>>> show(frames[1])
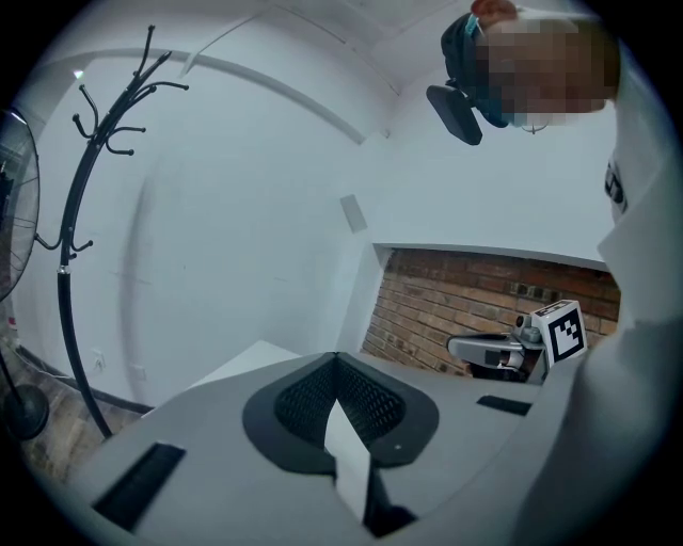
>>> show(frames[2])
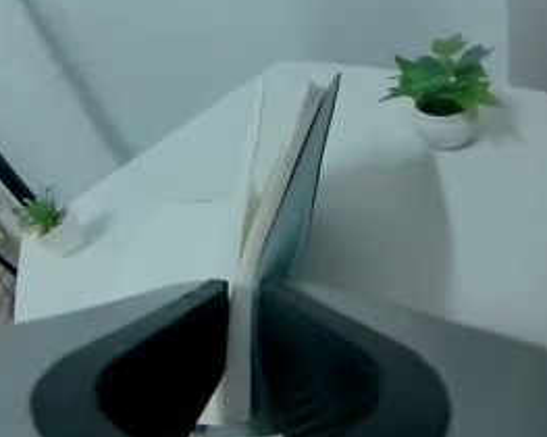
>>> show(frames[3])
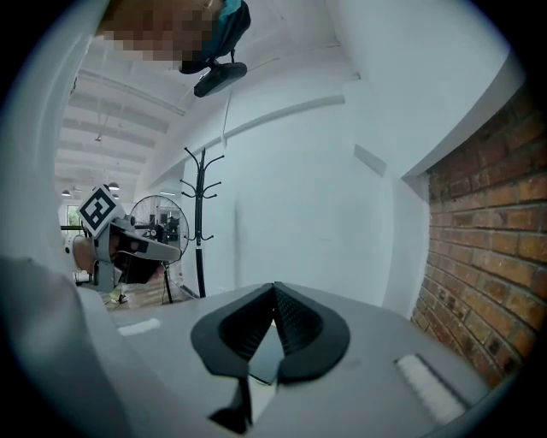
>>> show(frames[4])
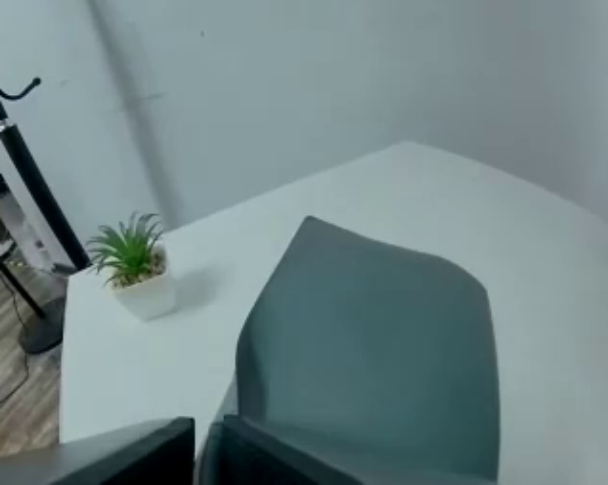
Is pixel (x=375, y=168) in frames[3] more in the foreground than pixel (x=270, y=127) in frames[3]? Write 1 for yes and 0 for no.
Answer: 1
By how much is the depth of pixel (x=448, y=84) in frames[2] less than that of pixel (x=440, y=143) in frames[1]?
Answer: 0.444 metres
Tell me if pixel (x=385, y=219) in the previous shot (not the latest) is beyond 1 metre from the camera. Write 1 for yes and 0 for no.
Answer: 0
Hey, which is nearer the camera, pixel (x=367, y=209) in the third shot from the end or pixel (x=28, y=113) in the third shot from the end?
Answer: pixel (x=367, y=209) in the third shot from the end
